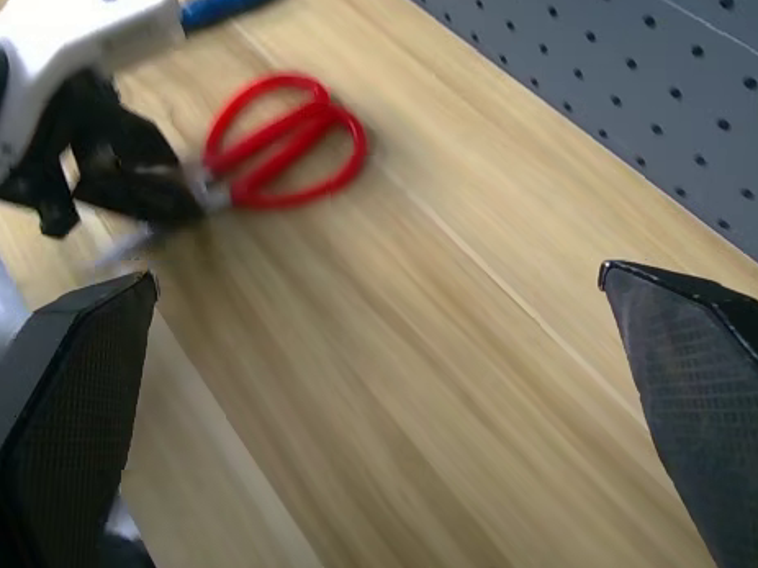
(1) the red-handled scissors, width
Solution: The true width of the red-handled scissors is 82 millimeters.
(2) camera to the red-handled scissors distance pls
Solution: The z-distance from the camera to the red-handled scissors is 367 millimeters.
